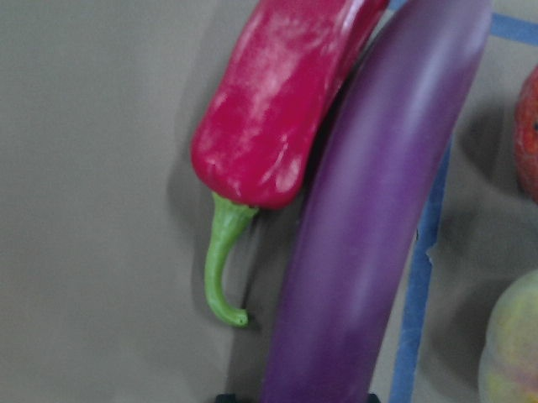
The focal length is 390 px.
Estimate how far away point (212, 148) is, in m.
0.120
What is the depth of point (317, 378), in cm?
11.7
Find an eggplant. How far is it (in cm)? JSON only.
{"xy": [409, 86], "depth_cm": 11.6}
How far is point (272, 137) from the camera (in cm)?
11.9
